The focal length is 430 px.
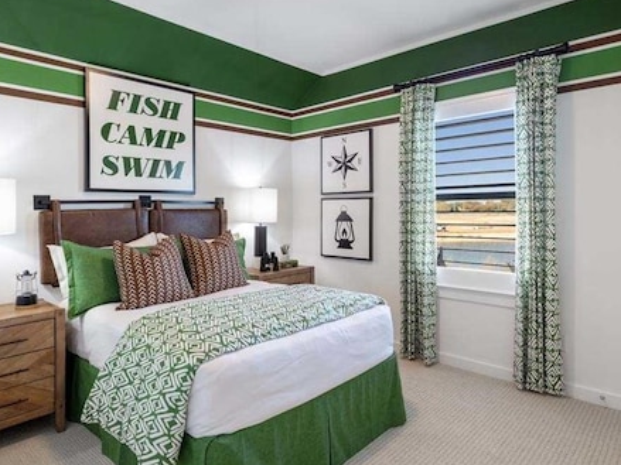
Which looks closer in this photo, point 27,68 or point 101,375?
point 101,375

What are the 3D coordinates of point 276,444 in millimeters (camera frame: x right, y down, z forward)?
(-156, 941, 1951)

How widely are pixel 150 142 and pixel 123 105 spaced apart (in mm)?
359

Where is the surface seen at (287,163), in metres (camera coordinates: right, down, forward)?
(-0.27, -0.81, 4.95)

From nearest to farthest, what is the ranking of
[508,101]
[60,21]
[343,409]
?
1. [343,409]
2. [60,21]
3. [508,101]

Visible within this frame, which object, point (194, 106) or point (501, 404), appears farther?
point (194, 106)

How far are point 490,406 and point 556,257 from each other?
3.72 feet

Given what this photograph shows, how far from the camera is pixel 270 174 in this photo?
475 cm

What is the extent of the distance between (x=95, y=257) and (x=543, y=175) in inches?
124

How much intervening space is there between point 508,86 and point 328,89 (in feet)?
6.14

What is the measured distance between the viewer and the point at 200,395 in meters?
1.73

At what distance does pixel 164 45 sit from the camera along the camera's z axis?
3399 millimetres

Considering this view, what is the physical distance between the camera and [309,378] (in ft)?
6.98

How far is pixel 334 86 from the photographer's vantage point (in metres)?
4.55

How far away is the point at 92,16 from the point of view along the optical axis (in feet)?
9.54

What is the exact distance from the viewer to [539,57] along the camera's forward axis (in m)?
3.14

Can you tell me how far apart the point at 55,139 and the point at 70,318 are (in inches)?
51.7

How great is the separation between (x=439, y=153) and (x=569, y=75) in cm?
112

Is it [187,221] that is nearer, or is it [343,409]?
[343,409]

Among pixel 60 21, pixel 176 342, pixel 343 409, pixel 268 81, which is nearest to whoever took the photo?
pixel 176 342

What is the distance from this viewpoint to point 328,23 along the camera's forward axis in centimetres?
338

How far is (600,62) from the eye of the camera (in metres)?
2.98

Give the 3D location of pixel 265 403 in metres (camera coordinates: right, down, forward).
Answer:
(-0.20, 0.75, 1.92)
